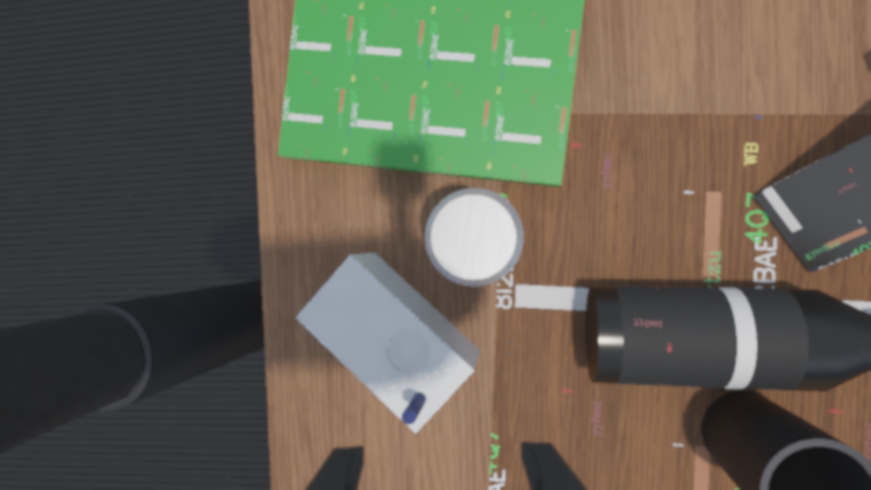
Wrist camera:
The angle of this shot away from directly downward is 8°.
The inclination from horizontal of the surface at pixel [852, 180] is 35°.
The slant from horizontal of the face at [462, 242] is 0°.
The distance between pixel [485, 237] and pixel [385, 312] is 111 millimeters.
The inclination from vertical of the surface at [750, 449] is 1°.
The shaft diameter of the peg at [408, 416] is 9 millimeters.
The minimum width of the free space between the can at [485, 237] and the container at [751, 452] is 176 millimeters.
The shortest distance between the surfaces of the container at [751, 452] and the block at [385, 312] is 168 millimeters.
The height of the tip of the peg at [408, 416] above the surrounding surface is 37 millimeters.
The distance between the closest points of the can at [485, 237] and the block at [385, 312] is 42 millimeters.
